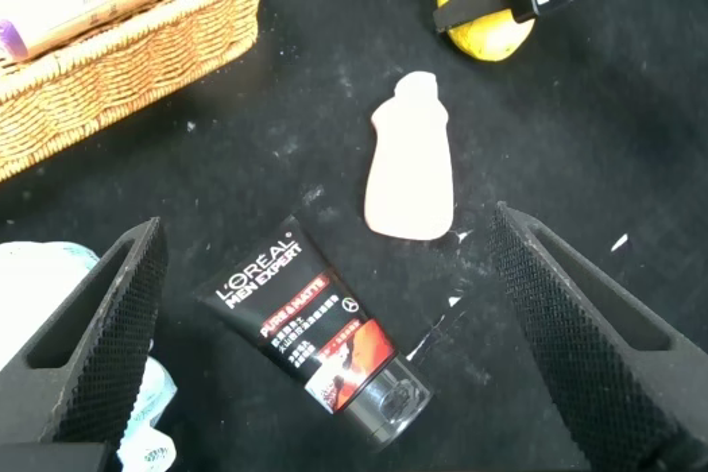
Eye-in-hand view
real length of the black face-wash tube located at (281,297): 0.122 m.
the black face-wash tube located at (281,297) width (real): 0.052 m.
the lemon located at (487,38) depth: 0.310 m.
the black face-wash tube located at (281,297) camera distance: 0.237 m.
